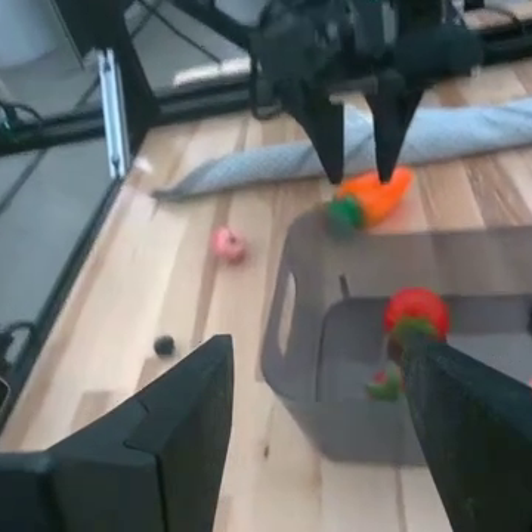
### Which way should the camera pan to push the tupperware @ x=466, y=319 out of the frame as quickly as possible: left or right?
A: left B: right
A

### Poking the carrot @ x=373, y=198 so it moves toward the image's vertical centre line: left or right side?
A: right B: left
A

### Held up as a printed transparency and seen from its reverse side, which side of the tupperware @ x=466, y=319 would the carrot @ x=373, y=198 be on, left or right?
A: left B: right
B

